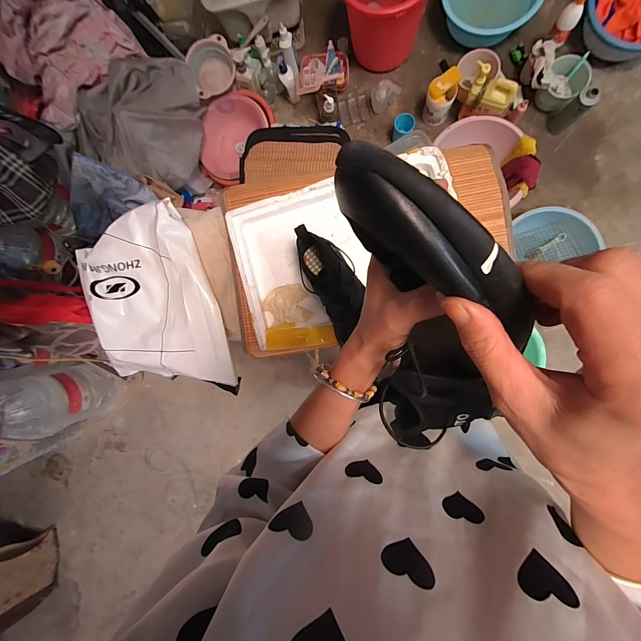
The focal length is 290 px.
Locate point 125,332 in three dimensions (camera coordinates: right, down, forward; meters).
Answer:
(-0.447, 0.028, 0.674)

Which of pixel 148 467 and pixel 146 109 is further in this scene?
pixel 148 467

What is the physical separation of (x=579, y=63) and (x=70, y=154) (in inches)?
78.72

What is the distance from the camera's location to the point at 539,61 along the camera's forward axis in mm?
1104

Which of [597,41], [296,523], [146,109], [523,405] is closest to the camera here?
[523,405]

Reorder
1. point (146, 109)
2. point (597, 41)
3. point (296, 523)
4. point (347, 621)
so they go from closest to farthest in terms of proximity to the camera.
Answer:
1. point (347, 621)
2. point (296, 523)
3. point (146, 109)
4. point (597, 41)

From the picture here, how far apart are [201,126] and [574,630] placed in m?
1.516

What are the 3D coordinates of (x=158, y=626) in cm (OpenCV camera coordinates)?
(-9.1, 17.1, 16.5)

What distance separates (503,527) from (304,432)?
0.558ft

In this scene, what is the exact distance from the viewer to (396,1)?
1146mm

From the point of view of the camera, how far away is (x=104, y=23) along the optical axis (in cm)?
113.9

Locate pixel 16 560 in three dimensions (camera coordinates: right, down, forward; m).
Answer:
(-1.615, 1.274, 1.562)

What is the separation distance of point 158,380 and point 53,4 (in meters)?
1.537

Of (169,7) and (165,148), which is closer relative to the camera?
(165,148)

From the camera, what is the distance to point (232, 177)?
47.65 inches

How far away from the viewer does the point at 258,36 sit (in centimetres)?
123.9

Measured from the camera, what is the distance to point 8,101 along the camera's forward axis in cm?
127.5

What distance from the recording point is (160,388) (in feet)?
4.776

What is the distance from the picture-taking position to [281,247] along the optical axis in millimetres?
637

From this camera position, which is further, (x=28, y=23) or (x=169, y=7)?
(x=169, y=7)

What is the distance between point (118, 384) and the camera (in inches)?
57.03

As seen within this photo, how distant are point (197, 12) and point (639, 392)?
202.5 cm

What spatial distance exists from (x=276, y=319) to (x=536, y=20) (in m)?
1.717
